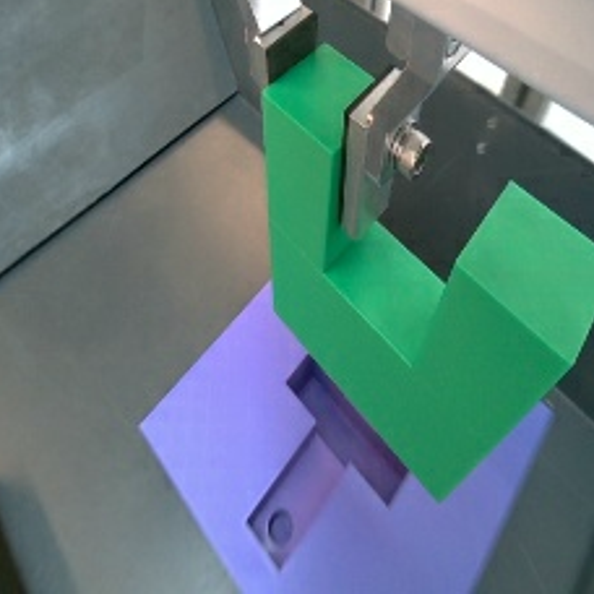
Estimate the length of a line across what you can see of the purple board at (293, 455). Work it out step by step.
Physical size ≈ 25.4 cm
Opposite edges: (164, 399), (494, 542)
Size in pixels = √((494 - 164)² + (542 - 399)²) = 360 px
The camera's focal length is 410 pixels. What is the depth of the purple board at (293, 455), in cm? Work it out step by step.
Depth = focal length · physical size / size in pixels = 410 · 25.4 / 360 = 28.9 cm
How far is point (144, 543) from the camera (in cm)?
32.6
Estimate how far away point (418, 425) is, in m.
0.16
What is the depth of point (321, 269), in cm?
15.4
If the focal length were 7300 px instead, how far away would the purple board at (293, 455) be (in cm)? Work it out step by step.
Depth = focal length · physical size / size in pixels = 7300 · 25.4 / 360 = 515.1 cm
